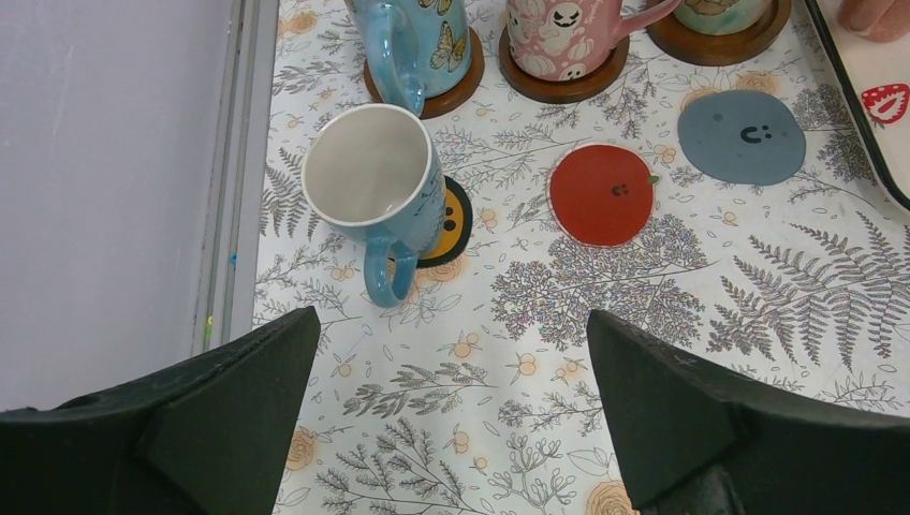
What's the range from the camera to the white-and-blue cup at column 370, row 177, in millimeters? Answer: 328 mm
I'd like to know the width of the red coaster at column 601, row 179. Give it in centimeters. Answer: 7.8 cm
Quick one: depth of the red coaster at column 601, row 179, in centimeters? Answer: 35.6 cm
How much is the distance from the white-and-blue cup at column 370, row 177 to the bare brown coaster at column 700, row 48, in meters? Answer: 0.284 m
